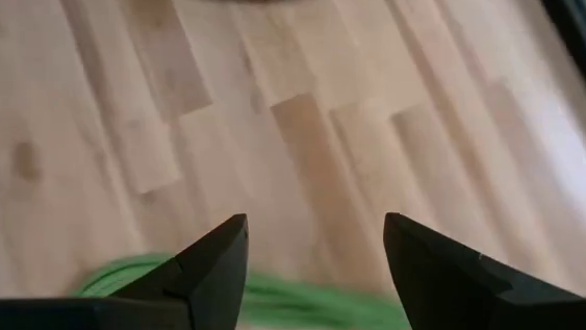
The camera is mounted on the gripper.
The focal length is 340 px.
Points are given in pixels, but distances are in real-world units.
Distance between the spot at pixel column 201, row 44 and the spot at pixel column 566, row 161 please 33.6 cm
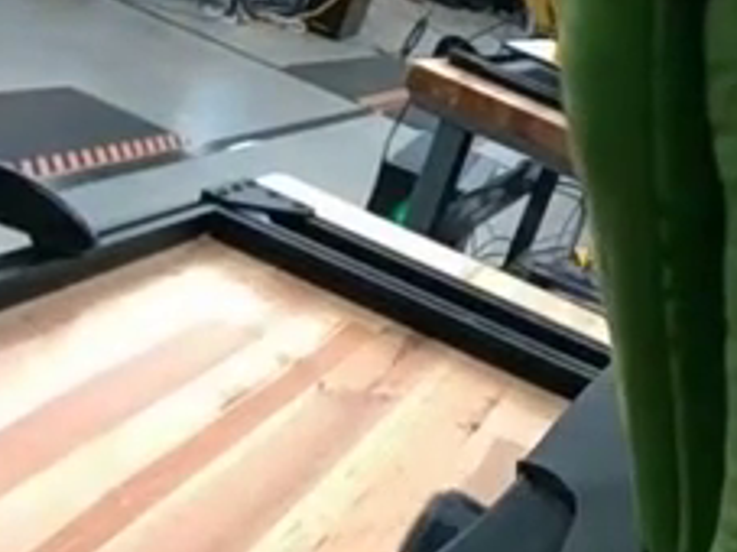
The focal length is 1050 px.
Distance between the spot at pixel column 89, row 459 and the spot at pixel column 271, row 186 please 39.2 cm
